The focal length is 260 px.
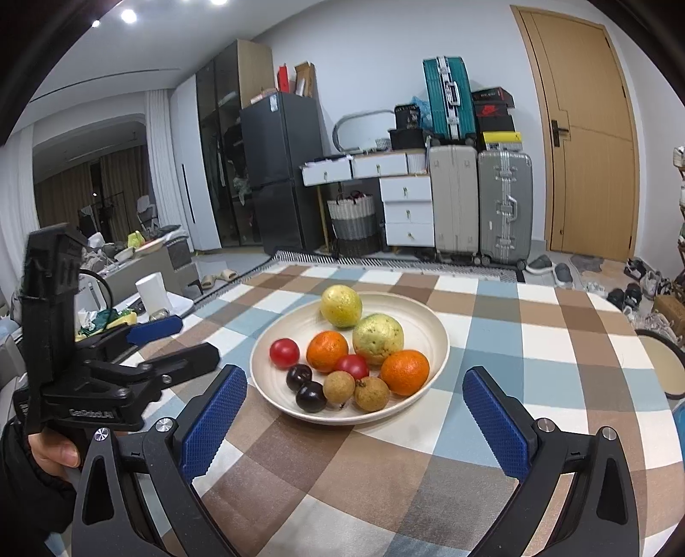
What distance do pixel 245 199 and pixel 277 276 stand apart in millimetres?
2274

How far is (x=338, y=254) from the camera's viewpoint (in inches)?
80.72

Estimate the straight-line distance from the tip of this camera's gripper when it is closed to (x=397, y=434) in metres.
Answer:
0.090

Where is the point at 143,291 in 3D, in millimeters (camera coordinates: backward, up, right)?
(-580, 18, -611)

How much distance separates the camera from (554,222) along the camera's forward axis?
1549mm

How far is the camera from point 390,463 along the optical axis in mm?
158

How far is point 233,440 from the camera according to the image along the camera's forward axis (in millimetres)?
184

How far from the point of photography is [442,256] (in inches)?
66.12

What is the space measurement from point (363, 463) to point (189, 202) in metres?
3.634

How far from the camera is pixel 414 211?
163.9 cm

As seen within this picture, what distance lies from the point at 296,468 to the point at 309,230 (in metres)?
2.149

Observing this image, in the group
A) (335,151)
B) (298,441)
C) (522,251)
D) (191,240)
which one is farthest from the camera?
(191,240)

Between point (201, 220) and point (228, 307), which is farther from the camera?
point (201, 220)

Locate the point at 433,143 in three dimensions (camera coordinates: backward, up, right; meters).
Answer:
(-1.411, 0.975, 0.495)

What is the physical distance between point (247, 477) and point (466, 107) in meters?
1.823

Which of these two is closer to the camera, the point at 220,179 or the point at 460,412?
the point at 460,412

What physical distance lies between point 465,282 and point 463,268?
1263 mm

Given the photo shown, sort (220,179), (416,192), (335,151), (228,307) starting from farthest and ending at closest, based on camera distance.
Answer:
(220,179) > (335,151) > (416,192) > (228,307)

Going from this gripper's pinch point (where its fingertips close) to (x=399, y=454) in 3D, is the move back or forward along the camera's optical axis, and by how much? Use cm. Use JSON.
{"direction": "forward", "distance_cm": 3.4}

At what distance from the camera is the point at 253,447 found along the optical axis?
0.178m

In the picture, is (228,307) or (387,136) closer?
(228,307)

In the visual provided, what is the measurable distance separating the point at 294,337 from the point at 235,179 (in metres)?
2.612

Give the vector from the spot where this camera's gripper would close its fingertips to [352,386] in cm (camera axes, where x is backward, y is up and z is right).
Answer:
(-6.3, -3.1, -0.3)

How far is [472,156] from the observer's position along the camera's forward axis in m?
1.289

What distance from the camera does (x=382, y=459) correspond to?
0.161 metres

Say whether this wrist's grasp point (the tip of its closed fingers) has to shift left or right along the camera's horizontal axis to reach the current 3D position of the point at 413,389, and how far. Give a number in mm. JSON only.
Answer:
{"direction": "right", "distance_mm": 45}

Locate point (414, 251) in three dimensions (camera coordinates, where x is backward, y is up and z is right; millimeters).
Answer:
(-1845, 328, 430)
